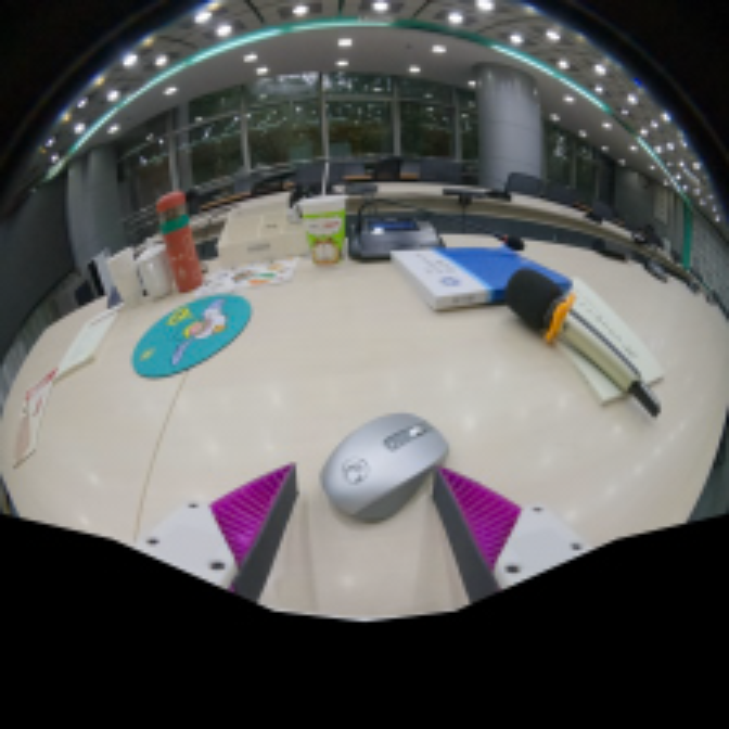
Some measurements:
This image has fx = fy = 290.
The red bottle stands 203 mm high.
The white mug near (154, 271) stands 111 mm high.
